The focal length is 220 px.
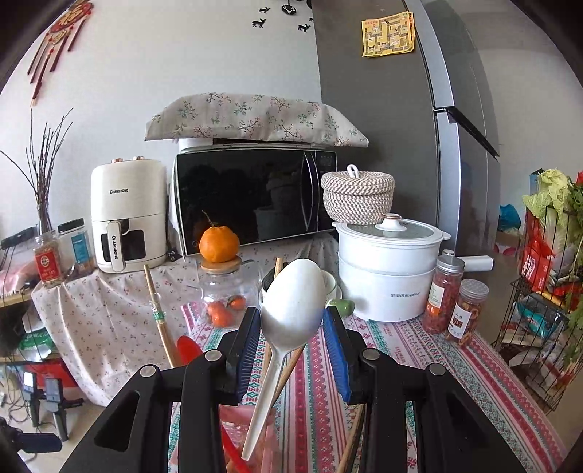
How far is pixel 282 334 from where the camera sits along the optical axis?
0.114 meters

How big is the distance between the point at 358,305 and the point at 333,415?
9.07 inches

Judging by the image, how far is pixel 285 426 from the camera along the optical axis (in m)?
0.219

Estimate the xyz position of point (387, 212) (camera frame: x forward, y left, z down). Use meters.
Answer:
(0.452, -0.205, -0.094)

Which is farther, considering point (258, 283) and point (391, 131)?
point (391, 131)

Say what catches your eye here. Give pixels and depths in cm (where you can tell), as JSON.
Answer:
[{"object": "holder", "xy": [266, 443]}, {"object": "white spoon", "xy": [291, 302], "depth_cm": 11.6}, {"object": "white cooker", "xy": [386, 269], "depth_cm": 36.3}]

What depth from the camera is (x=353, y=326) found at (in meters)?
0.414

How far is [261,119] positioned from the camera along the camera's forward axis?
45.6 cm

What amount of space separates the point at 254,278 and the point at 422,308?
14.23 inches

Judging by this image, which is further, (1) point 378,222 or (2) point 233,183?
(2) point 233,183

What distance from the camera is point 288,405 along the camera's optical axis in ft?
0.827

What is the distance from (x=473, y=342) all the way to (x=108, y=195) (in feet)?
2.810

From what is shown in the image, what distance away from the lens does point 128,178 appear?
1.348 feet

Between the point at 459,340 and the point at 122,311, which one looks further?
the point at 122,311

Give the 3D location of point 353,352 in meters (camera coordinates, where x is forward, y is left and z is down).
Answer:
(0.080, -0.023, 0.038)

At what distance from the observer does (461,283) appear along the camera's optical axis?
30.4 cm

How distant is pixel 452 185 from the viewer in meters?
0.471

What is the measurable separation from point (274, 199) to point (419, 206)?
16.75 inches
